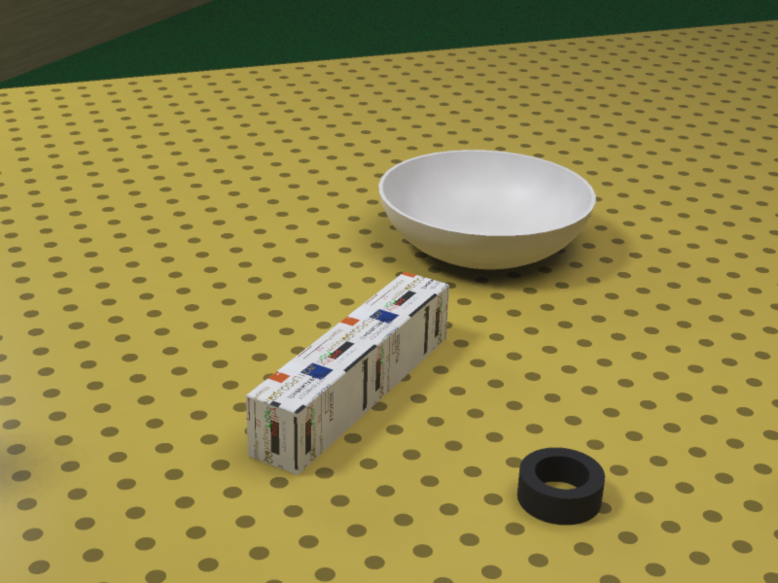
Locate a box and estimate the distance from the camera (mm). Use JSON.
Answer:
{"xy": [345, 372], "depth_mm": 734}

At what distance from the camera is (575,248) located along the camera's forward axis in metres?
1.003

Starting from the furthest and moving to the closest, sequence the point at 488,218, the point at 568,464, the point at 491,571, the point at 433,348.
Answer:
the point at 488,218
the point at 433,348
the point at 568,464
the point at 491,571

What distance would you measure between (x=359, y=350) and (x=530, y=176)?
348 mm

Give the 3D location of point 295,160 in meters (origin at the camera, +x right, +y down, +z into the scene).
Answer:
(-0.092, -0.128, 1.160)

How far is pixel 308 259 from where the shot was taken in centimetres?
97.0

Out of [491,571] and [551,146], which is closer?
[491,571]

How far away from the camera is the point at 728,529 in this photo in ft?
2.233

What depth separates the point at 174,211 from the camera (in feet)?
3.436

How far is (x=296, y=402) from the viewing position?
0.701 m

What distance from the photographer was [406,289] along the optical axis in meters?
0.832

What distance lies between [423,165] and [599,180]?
19.9 centimetres

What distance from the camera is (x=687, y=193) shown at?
1.113 meters

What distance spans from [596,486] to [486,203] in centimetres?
41.3

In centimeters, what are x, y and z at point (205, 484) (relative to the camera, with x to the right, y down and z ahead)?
(-10.9, 11.5, 70.4)

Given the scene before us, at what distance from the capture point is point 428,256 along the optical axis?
0.982 metres

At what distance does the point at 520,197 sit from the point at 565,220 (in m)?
0.058

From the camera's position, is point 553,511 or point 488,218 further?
point 488,218
